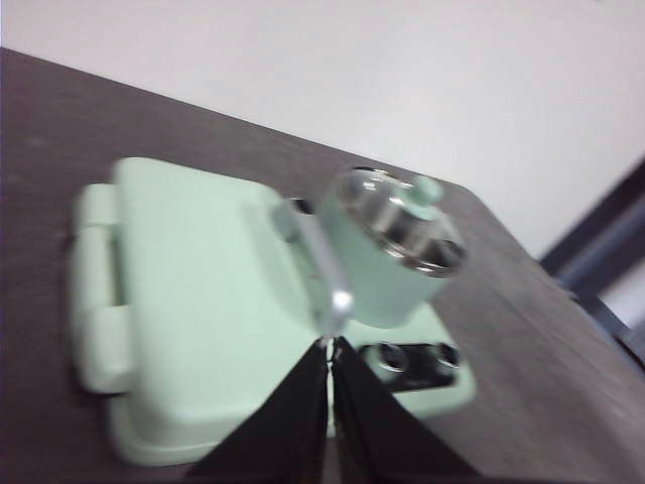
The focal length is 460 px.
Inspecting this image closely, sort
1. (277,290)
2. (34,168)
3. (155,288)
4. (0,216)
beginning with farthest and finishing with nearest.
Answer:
1. (34,168)
2. (0,216)
3. (277,290)
4. (155,288)

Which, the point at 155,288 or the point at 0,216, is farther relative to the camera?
the point at 0,216

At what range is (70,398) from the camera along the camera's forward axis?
31.8 centimetres

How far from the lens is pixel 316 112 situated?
0.83 m

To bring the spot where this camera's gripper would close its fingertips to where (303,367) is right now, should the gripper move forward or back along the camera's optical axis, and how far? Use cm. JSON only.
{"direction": "back", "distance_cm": 2.1}

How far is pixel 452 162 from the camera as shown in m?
1.07

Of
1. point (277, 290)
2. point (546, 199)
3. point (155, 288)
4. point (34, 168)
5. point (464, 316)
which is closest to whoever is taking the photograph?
point (155, 288)

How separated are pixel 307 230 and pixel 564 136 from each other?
984mm

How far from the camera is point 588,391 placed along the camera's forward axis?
0.71m

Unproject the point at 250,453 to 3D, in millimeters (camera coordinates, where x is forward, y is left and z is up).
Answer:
(73, 13, -33)

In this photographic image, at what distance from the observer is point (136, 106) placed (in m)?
0.64

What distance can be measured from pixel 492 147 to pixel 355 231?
2.553 feet

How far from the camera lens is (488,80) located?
92.8 centimetres

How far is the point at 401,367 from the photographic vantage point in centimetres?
40.5

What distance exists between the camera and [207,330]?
305 millimetres

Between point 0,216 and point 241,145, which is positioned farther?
point 241,145

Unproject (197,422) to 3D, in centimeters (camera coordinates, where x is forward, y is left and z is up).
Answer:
(26.7, 7.7, -10.5)

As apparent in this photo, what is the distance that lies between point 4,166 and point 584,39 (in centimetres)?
102.8

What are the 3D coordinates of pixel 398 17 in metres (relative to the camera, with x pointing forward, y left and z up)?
(0.760, -0.113, 0.372)

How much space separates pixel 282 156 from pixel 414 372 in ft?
1.49

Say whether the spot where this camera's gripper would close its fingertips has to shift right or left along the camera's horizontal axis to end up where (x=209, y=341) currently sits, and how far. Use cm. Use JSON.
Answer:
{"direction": "left", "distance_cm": 8.0}

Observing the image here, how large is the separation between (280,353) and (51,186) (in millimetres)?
301

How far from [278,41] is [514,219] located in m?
0.89

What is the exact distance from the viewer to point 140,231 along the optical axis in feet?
1.12

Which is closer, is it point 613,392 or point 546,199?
point 613,392

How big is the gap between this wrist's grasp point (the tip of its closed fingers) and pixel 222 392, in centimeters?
18.1

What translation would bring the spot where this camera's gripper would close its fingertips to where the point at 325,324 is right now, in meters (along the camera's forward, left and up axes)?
(0.230, 0.005, -0.033)
